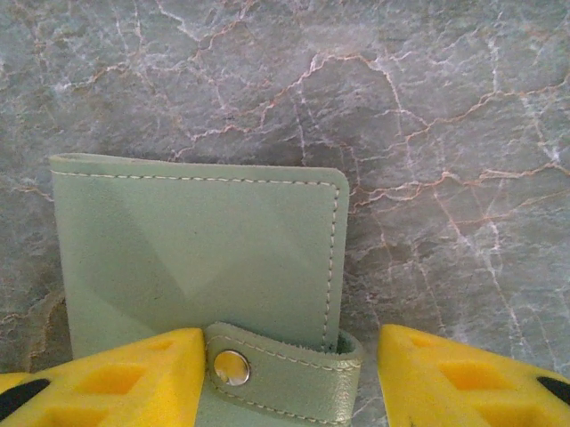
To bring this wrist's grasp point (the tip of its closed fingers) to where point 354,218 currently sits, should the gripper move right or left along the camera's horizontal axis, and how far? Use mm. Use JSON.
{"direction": "right", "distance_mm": 18}

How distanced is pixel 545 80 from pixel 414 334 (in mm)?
69

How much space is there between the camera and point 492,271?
94 mm

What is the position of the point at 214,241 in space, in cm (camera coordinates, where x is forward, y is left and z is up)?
(8.5, 1.8, -0.8)

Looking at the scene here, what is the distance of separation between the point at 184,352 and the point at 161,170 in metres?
0.04

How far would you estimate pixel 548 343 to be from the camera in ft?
0.32

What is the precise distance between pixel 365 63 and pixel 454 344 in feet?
0.23

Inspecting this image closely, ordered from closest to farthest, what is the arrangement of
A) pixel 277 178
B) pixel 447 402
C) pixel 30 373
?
pixel 447 402 < pixel 277 178 < pixel 30 373

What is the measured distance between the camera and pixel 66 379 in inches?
2.55

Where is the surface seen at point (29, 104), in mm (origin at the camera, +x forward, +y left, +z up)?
(97, 73, 30)

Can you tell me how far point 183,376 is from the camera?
0.255 ft

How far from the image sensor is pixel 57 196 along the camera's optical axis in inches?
3.41

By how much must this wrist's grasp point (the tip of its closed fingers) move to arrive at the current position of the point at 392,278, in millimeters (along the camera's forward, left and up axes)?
(4, -29, 16)

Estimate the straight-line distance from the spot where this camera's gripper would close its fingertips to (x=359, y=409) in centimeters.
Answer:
3.7

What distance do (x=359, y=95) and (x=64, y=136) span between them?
0.08m

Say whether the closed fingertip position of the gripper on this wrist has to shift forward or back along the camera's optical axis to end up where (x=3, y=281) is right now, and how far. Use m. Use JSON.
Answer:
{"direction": "forward", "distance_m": 0.017}

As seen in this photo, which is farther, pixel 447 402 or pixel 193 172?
pixel 193 172

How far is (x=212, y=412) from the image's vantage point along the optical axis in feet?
0.31

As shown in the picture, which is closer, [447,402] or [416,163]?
[447,402]

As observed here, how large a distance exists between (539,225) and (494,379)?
0.04m

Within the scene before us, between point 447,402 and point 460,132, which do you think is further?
point 460,132

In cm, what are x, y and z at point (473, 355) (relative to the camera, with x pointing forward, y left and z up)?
(7.2, -3.9, -3.0)

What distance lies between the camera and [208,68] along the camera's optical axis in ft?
0.30

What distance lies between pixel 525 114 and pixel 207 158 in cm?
8.2

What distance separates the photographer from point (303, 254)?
0.09 meters

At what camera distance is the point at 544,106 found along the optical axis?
84 millimetres

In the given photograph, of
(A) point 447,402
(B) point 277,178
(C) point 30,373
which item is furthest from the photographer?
(C) point 30,373
